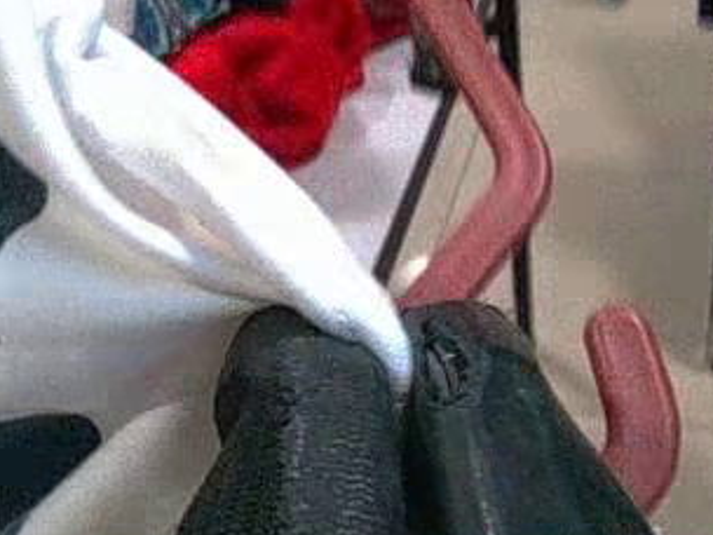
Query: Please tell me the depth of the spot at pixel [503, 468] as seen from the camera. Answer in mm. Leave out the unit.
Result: 67
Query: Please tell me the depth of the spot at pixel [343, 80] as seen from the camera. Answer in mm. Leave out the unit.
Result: 454
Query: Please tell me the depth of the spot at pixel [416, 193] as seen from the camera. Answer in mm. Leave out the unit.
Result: 386
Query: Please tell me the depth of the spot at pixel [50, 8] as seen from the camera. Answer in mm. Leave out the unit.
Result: 102
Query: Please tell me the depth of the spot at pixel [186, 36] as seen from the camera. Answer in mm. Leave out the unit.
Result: 409
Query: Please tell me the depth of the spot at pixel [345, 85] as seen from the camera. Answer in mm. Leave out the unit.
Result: 455
